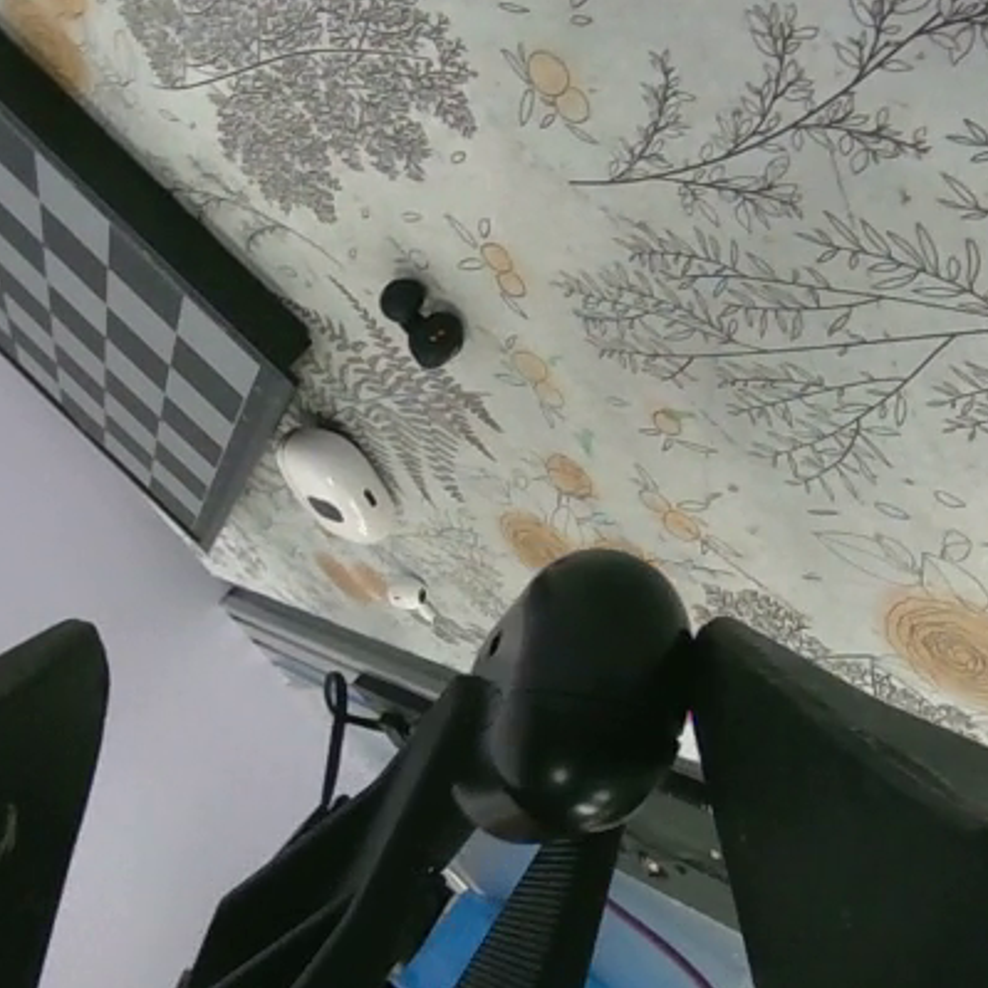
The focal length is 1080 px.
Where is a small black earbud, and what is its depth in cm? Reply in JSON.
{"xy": [432, 328], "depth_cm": 29.5}
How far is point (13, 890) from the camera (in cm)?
11.2
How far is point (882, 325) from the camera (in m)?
0.198
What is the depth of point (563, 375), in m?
0.283
